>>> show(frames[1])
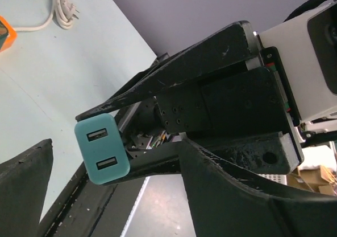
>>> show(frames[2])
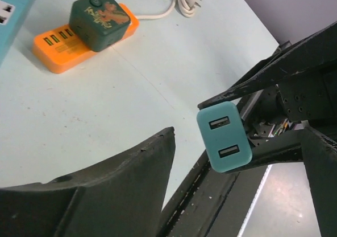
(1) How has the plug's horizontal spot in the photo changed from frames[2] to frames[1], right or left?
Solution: left
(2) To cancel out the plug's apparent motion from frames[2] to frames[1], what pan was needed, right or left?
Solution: left
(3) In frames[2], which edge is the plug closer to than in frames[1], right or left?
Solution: right
